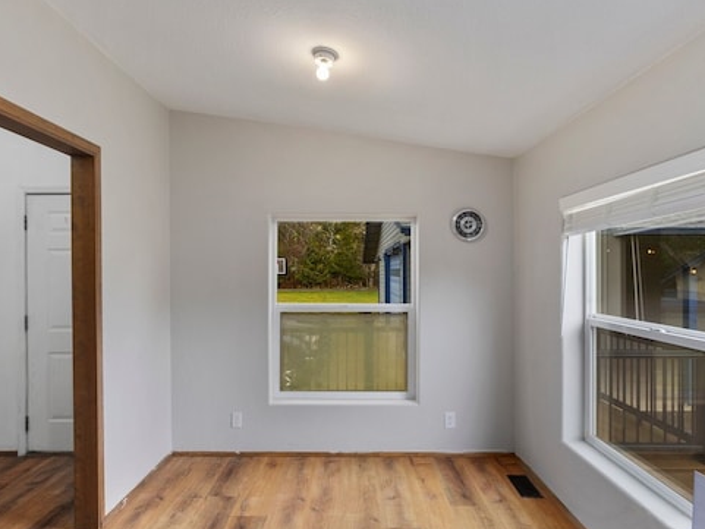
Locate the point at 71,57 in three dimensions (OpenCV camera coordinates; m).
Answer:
(-1.35, -0.99, 2.18)

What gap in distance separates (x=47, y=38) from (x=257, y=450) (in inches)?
111

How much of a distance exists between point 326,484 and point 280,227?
72.7 inches

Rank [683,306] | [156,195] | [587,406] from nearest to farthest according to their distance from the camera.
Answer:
[683,306]
[587,406]
[156,195]

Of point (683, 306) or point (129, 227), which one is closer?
point (683, 306)

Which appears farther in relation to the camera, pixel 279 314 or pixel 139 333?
pixel 279 314

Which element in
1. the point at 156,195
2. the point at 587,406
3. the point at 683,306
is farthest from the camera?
the point at 156,195

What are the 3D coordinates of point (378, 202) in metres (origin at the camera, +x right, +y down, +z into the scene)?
(0.19, -0.46, 3.38)

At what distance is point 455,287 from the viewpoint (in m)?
3.39

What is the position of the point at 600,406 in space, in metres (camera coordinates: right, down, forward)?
(1.37, 0.79, 2.52)

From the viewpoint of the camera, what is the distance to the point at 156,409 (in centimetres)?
310

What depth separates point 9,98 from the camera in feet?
5.85

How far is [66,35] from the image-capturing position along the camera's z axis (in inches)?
84.1

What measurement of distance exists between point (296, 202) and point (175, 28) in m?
1.48

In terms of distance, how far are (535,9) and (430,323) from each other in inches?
86.7

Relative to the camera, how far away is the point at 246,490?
9.32 feet

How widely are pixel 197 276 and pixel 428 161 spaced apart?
6.30 feet

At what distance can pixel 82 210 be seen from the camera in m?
2.37

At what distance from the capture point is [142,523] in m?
2.44

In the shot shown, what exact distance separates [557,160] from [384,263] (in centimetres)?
142

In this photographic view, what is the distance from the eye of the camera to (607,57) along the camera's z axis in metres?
1.87

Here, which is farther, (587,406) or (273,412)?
(273,412)

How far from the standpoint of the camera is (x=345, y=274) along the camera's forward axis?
11.5 feet
